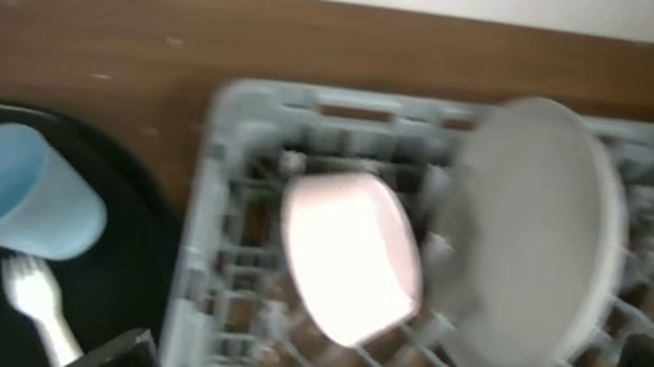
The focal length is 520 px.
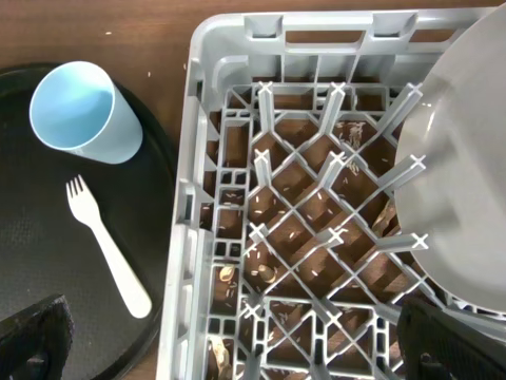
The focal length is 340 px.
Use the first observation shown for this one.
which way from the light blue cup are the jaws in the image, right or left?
Right

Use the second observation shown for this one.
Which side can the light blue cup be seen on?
Left

